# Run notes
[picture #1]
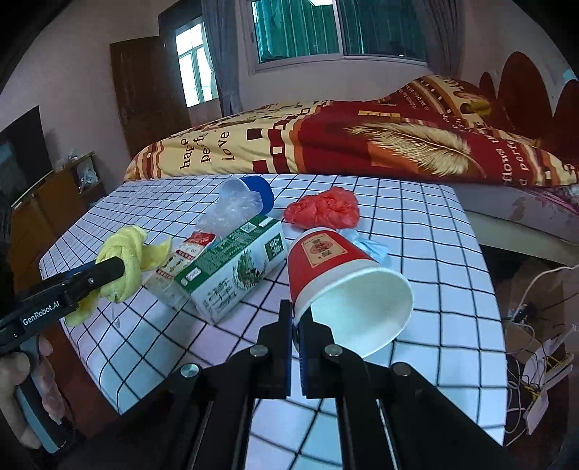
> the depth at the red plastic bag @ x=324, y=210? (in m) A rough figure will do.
0.28
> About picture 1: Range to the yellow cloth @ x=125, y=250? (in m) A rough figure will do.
0.16
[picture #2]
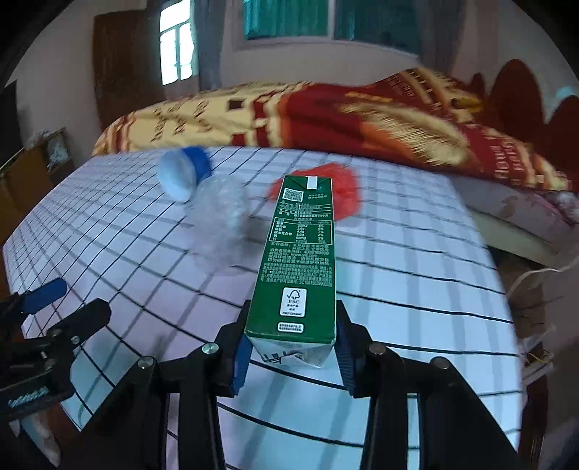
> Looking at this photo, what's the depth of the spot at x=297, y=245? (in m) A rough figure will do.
0.11
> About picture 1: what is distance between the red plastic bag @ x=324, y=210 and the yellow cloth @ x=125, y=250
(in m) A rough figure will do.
0.23
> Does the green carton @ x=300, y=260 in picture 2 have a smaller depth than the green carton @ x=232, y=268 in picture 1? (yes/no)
Yes
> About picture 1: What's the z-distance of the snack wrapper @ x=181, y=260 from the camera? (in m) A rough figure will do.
0.26
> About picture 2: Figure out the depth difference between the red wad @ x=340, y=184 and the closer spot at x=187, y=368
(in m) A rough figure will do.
0.16
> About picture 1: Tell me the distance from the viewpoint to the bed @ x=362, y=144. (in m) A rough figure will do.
0.44
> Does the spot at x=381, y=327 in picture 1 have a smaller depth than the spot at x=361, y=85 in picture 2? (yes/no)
Yes
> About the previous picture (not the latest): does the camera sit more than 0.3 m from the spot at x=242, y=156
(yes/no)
Yes
